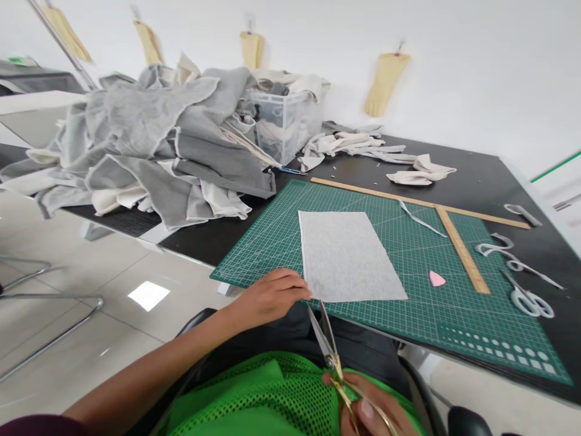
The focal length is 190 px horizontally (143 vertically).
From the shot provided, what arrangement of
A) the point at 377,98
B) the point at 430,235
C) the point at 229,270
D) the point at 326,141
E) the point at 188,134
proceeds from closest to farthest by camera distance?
the point at 229,270 < the point at 188,134 < the point at 430,235 < the point at 326,141 < the point at 377,98

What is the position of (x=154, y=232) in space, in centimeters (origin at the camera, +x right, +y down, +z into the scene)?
(-31.2, 4.5, 44.8)

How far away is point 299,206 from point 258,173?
17.0cm

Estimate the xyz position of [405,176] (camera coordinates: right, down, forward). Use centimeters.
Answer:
(41.9, -19.9, 64.9)

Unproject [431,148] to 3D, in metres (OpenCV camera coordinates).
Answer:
(0.752, -0.488, 0.939)

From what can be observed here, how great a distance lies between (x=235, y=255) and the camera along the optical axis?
1.330 feet

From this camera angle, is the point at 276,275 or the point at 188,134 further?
the point at 188,134

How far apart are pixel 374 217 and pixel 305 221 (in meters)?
0.204

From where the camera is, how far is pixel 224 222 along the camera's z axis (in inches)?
21.10

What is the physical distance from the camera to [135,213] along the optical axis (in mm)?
497

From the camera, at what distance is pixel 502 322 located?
0.322 meters

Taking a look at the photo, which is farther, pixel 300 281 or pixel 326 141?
pixel 326 141

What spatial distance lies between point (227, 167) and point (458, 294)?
637 mm

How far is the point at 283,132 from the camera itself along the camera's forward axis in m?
0.581

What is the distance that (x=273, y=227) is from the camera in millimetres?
465

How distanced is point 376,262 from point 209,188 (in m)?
0.451

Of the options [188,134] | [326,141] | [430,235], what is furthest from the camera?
[326,141]

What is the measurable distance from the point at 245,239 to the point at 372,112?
1117mm

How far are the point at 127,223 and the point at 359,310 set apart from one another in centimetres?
57.3

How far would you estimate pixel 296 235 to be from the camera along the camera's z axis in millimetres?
451

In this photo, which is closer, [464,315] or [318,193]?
[464,315]

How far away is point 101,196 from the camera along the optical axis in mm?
471

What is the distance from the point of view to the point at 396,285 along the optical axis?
36.1 cm
